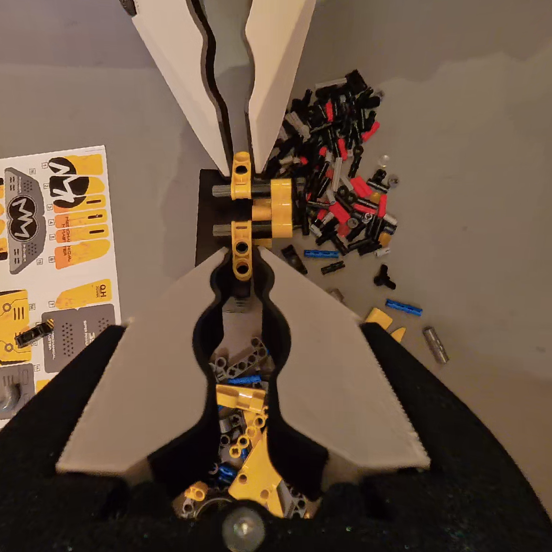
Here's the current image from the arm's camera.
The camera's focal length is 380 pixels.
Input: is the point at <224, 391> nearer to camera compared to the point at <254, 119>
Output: no
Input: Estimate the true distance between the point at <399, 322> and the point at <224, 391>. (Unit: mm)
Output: 129
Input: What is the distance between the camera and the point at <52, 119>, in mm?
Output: 275
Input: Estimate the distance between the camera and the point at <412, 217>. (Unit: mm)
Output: 281
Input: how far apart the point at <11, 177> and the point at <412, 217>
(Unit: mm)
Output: 293
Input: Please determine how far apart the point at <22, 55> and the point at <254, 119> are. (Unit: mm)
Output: 256
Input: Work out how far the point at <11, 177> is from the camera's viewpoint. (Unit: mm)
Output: 266
